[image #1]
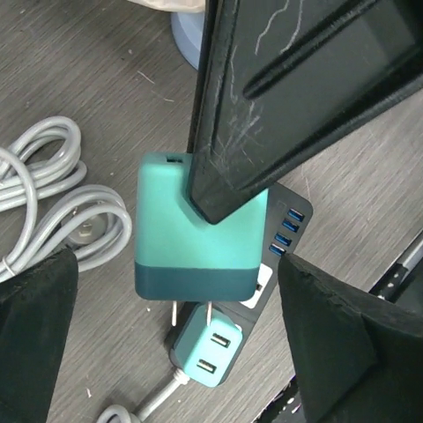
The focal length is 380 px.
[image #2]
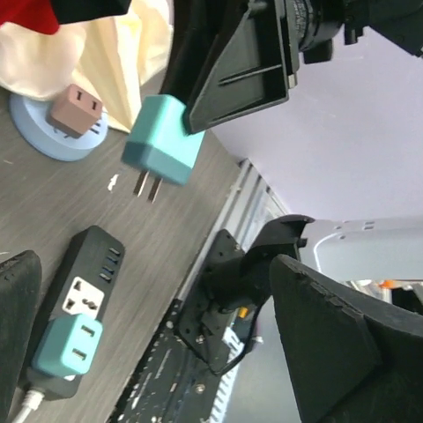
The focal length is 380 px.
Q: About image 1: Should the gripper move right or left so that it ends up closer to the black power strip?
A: Right.
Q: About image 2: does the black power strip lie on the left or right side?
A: Left.
